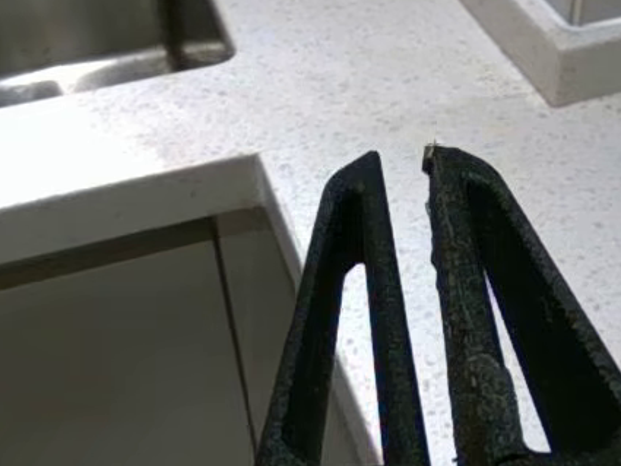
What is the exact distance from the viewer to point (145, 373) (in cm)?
66.8

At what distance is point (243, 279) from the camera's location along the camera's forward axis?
635 mm

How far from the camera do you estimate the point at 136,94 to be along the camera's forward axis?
600mm

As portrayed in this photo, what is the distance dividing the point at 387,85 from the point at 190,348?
22.9 centimetres

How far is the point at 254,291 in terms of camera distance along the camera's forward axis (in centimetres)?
64.5

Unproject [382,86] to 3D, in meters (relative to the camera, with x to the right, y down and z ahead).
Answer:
(0.045, -0.092, 0.589)

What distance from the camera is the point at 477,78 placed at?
0.59 metres

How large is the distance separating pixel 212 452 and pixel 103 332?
0.549 ft

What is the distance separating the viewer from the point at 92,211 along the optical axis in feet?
1.80

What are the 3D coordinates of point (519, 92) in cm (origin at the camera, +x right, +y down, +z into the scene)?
(12.9, -8.7, 57.7)

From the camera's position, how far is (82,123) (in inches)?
22.94

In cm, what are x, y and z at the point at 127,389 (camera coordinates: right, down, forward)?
(-12.8, 11.0, 67.4)

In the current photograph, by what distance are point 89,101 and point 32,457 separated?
0.27 metres

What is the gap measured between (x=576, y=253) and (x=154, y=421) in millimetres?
363

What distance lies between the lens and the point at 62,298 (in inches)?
23.70

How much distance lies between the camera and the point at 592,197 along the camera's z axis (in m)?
0.50

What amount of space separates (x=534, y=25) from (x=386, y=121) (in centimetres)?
10.7
